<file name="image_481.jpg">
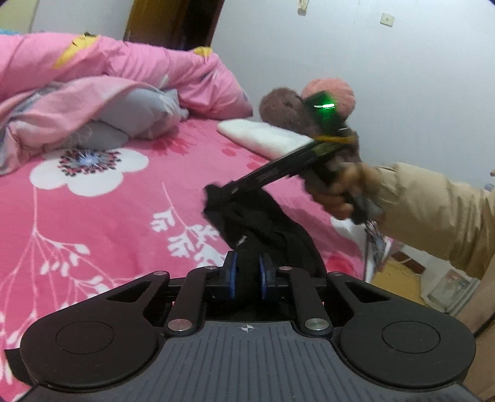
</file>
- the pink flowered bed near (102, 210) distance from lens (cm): 26
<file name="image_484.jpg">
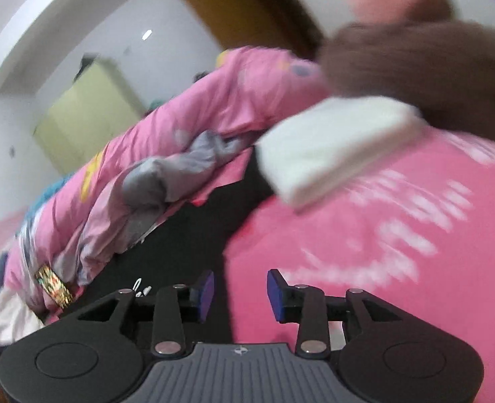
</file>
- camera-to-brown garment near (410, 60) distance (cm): 24
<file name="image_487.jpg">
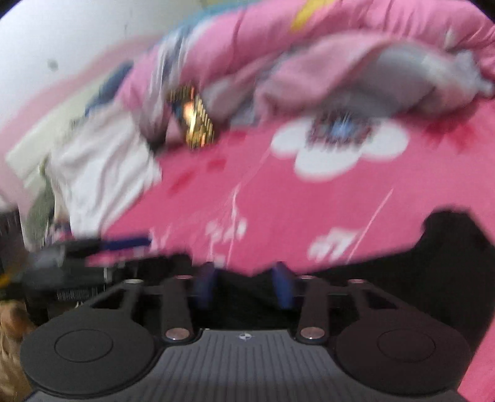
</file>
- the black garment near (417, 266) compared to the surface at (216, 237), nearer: black garment near (417, 266)
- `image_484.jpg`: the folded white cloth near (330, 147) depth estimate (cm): 28
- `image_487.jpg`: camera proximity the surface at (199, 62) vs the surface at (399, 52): surface at (399, 52)
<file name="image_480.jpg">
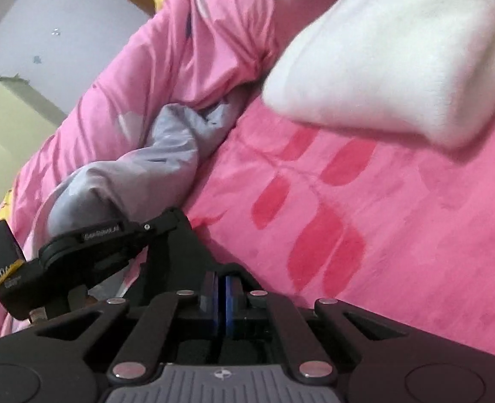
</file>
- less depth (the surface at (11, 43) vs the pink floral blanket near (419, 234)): pink floral blanket near (419, 234)
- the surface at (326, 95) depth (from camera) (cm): 20
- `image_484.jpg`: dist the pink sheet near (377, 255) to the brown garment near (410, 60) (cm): 26
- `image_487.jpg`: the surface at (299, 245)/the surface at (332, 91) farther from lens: surface at (332, 91)
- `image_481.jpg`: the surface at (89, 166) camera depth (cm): 34
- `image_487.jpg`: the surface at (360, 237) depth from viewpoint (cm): 20
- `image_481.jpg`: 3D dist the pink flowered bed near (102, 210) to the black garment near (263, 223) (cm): 21
